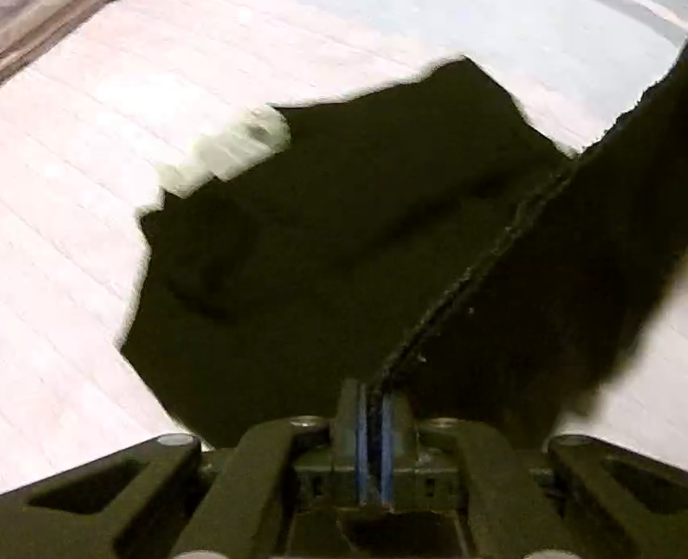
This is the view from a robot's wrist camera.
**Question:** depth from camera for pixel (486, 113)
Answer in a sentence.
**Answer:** The camera is 50.9 cm from pixel (486, 113).

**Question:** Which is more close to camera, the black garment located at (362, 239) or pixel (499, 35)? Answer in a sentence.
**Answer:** The black garment located at (362, 239) is nearer the lens.

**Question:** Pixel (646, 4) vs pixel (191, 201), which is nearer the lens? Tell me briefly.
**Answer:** Looks like pixel (191, 201).

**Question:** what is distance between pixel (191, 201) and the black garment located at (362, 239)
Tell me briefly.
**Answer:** Approximately 14.3 cm.

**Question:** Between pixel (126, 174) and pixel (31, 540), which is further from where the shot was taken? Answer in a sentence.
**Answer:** Pixel (126, 174) lies farther out.

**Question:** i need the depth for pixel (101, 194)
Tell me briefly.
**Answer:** Estimated at 49.6 cm.

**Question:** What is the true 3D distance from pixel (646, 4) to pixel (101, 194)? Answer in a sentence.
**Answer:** The distance is about 65.0 cm.

